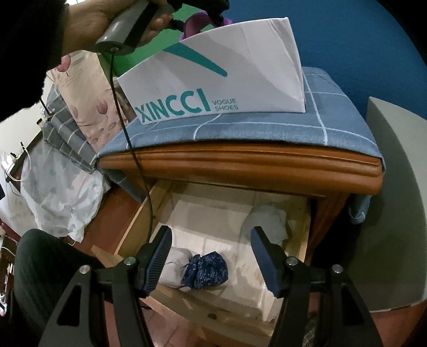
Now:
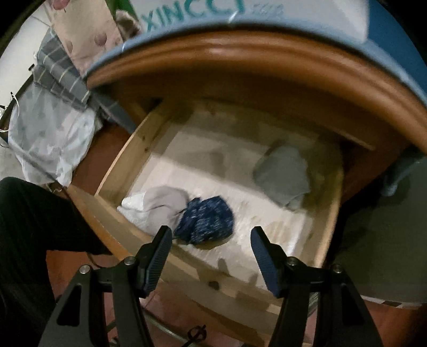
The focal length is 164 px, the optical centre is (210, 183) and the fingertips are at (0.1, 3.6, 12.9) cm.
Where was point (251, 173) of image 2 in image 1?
[239, 230]
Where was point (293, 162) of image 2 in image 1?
[271, 216]
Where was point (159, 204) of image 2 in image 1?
[167, 261]
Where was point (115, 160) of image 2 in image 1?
[129, 227]
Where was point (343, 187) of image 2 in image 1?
[310, 230]
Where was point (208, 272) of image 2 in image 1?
[208, 308]
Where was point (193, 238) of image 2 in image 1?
[196, 285]
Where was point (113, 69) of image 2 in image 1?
[119, 162]
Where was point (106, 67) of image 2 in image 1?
[113, 158]
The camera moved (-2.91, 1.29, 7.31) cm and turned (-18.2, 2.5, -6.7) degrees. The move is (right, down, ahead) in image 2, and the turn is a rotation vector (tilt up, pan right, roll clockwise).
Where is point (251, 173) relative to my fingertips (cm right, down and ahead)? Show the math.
In image 1: (239, 230)
Lens distortion: small
With the camera's turn undone = (239, 230) rotated by (18.2, -2.5, 6.7) degrees = (228, 179)
Parallax in x = 228 − 251 = -23 px
Pixels from centre = 228 − 210 = 18 px
Depth = (focal length × move right − pixels from centre × move ahead) ÷ parallax = (164 × (-2.91) − 18 × 7.31) ÷ (-23) = (-477.24 − 131.58) ÷ (-23) = -608.82 ÷ (-23) = 26.5 cm
Right of the camera ≈ 6.8 cm
Down from the camera ≈ -1.7 cm
Offset = (right, down, depth) − fingertips = (6.8, -1.7, 26.5) − (0.1, 3.6, 12.9) = (6.7, -5.3, 13.6) cm
Between the fingers? no
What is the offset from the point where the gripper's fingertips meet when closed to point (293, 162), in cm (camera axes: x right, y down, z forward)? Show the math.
In image 1: (271, 216)
Lens distortion: too large to triangulate
Depth by eye ≈ 22.1 cm
Right of the camera ≈ 12.3 cm
Down from the camera ≈ -3.2 cm
Offset = (right, down, depth) − fingertips = (12.3, -3.2, 22.1) − (0.1, 3.6, 12.9) = (12.2, -6.8, 9.2) cm
Between the fingers? no
